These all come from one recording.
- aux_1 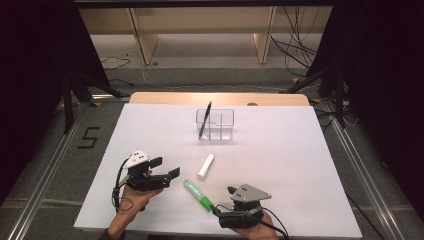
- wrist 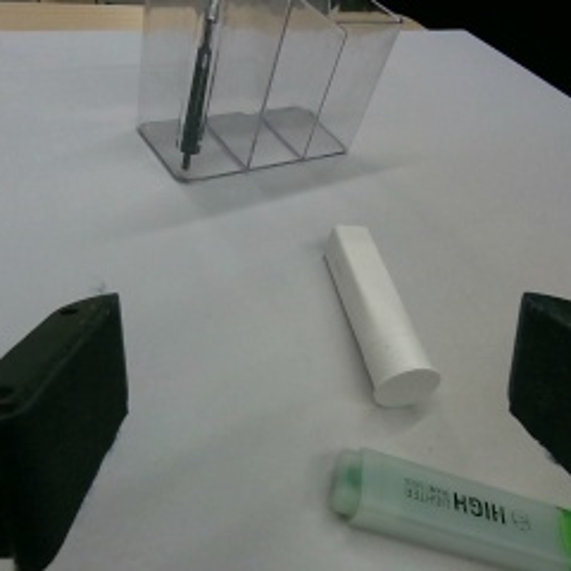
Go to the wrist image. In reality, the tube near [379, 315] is 2.4 centimeters wide.
